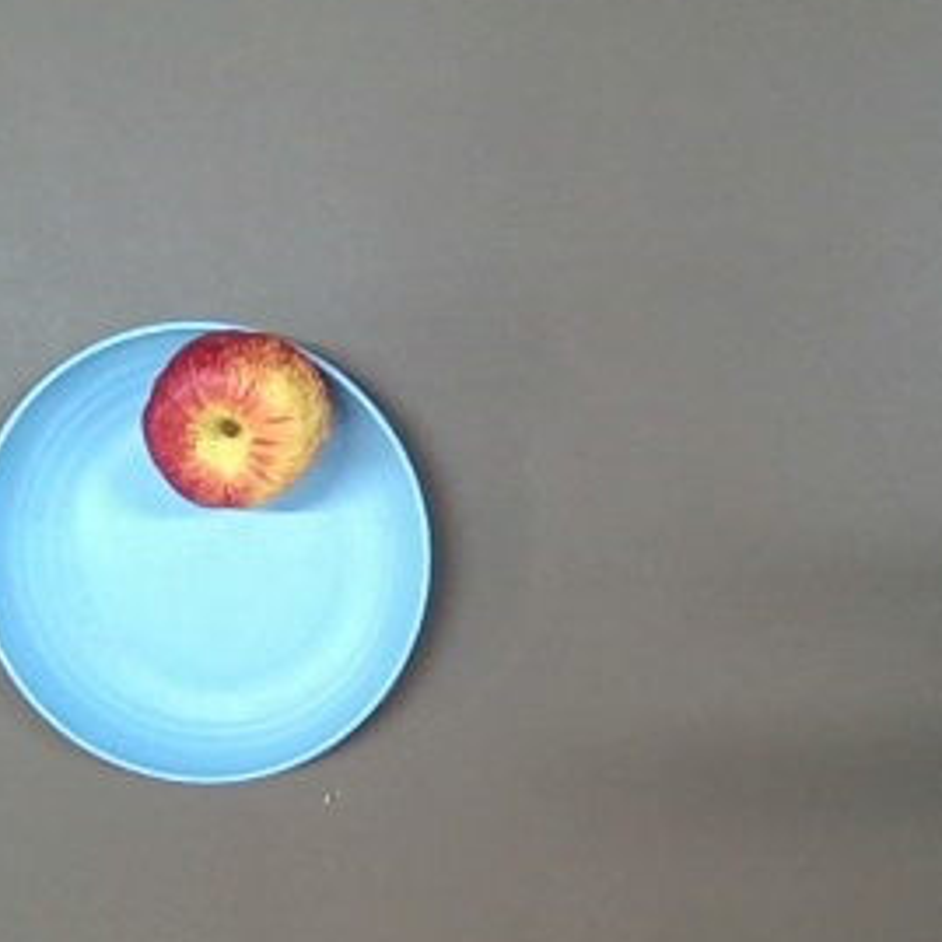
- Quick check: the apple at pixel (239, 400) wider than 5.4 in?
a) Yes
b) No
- b
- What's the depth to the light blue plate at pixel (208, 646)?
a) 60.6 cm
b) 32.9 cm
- a
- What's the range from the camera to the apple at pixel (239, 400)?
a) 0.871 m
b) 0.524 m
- b
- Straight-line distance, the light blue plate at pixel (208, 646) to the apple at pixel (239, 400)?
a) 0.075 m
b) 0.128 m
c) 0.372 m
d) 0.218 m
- b
